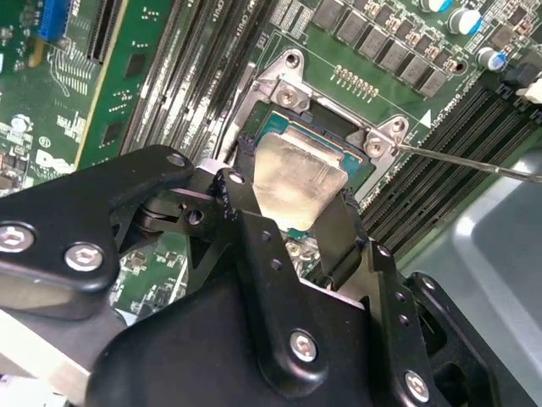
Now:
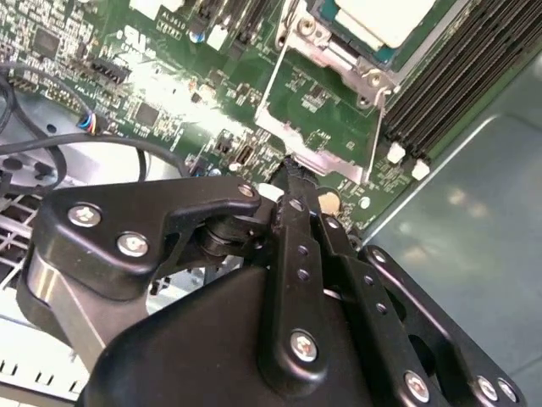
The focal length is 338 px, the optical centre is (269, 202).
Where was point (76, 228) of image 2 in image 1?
on the gripper
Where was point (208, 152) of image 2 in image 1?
[150, 300]
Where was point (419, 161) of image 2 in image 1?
hidden
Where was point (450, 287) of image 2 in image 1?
hidden
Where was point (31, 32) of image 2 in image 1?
out of view
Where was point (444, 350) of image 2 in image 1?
on the gripper
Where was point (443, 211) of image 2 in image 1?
hidden
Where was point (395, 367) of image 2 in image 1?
on the gripper
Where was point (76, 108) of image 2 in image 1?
hidden
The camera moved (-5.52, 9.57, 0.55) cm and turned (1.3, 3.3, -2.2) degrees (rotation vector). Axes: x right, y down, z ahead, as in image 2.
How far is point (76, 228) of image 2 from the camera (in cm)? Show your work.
In image 1: it moves with the camera, so can't triangulate
Depth by eye ≈ 6.5 cm
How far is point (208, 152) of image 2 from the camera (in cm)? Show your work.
In image 1: (150, 300)
Lens distortion: small
With the camera's turn undone = (150, 300) rotated by (-1.3, -3.3, 2.2) degrees = (123, 306)
Shift in y = 306 - 152 = 154 px
Pixels from centre = 306 - 202 = 104 px
Depth = (focal length · move down - pixels from centre · move ahead) / shift = (338 · 9.57 - 104 · 0.55) / 154 = (3234.66 - 57.2) / 154 = 3177.46 / 154 = 20.6 cm
